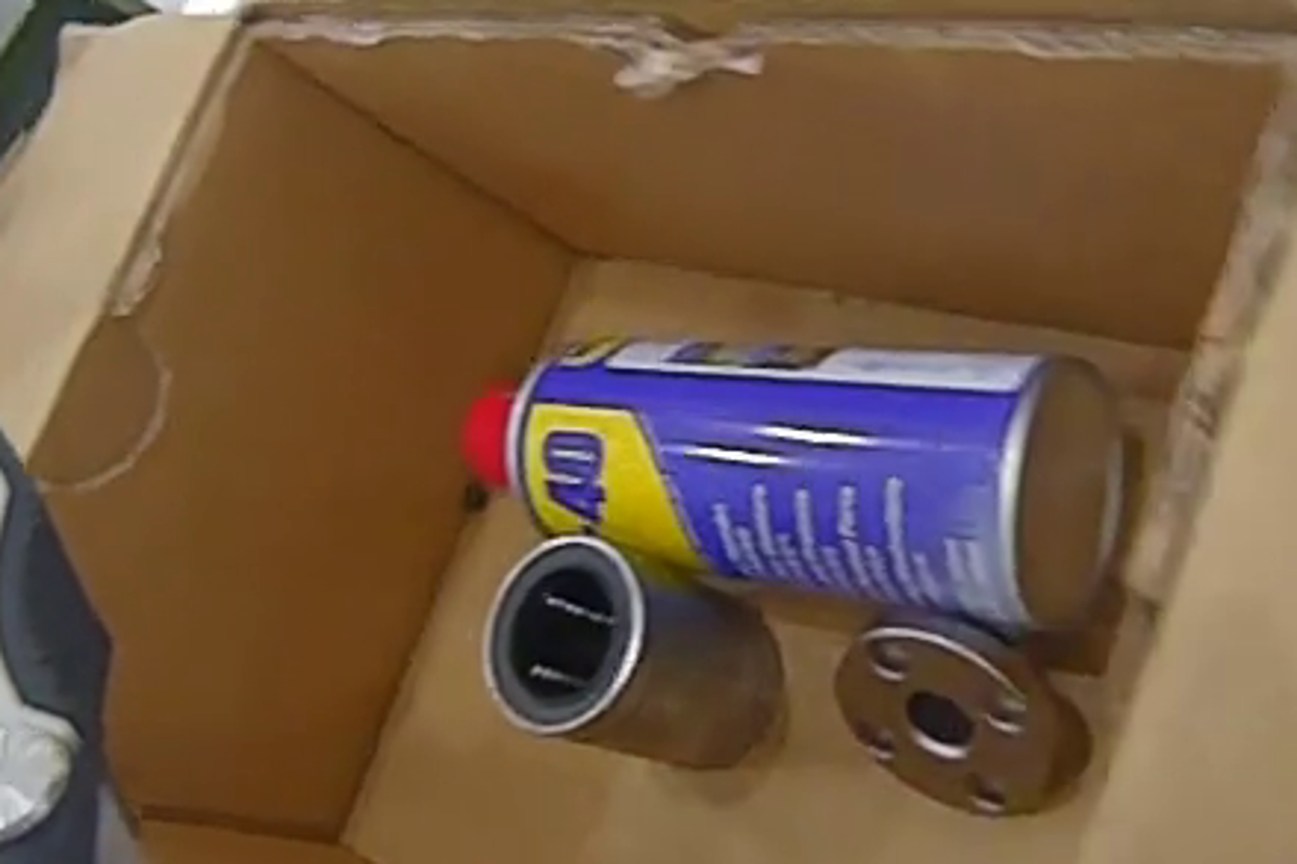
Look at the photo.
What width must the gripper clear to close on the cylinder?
Approx. 1.8 in.
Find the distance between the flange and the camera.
Approx. 13.6 in.
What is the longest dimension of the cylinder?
Approx. 3.2 in.
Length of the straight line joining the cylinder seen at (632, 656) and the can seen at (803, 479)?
Approx. 2.4 in.
